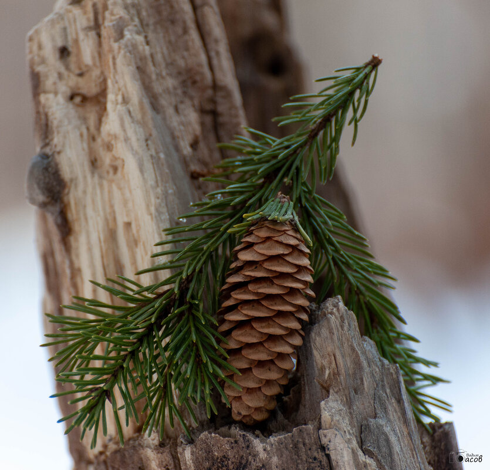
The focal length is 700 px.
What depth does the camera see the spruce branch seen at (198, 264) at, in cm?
about 23.6 cm
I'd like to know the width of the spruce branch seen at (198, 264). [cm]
about 11.1 cm
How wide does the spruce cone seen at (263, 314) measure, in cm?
about 2.8 cm
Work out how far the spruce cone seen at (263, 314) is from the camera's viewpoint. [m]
about 0.222 m
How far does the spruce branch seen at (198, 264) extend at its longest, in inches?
about 6.8 in
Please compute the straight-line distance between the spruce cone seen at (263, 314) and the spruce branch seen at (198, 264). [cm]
about 3.0 cm
